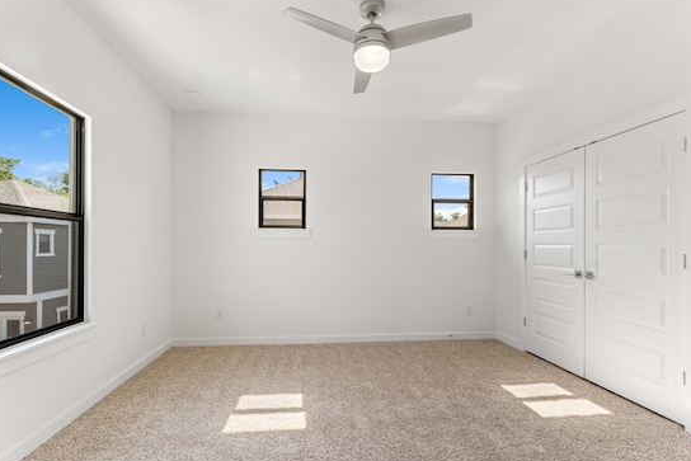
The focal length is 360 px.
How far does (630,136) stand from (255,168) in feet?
12.1

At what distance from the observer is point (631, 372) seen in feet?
9.25

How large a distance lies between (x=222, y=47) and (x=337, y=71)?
1.00 m

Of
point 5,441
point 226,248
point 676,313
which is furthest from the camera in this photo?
point 226,248

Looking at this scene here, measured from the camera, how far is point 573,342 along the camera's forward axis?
3.43m

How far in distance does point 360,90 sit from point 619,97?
6.81 feet

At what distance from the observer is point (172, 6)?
2.47m

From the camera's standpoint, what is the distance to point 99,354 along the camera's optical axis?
2796 mm

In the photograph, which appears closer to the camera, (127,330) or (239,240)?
(127,330)

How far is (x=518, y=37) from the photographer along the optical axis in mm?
2853

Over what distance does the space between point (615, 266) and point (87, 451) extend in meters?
3.95

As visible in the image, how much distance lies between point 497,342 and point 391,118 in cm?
311

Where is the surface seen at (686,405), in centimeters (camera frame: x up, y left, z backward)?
(-115, -223, -238)

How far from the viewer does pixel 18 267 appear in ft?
6.86

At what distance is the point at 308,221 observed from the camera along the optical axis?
454 centimetres

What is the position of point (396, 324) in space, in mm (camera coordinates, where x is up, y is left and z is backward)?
(-1200, -653, -4614)

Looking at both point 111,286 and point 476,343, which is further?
point 476,343

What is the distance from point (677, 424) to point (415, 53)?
3291mm

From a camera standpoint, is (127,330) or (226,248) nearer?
(127,330)

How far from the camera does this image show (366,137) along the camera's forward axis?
15.3 ft

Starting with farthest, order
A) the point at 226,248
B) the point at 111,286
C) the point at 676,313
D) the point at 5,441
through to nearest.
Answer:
the point at 226,248 → the point at 111,286 → the point at 676,313 → the point at 5,441

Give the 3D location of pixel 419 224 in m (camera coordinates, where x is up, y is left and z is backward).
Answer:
(0.08, -0.95, -4.70)

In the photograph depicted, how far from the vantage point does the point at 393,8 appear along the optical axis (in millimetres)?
2483
